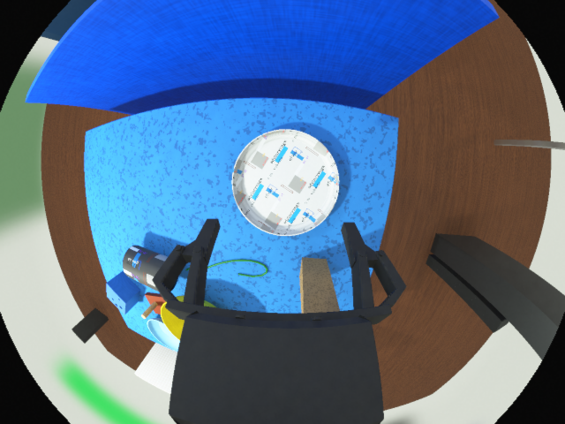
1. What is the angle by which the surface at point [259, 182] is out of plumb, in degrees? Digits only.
90
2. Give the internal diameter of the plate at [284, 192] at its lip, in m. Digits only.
0.152
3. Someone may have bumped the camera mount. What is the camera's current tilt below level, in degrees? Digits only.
75
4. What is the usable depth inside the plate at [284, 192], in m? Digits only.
0.014
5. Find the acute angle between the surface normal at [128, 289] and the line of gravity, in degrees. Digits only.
90
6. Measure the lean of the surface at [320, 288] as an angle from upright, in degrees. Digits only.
0
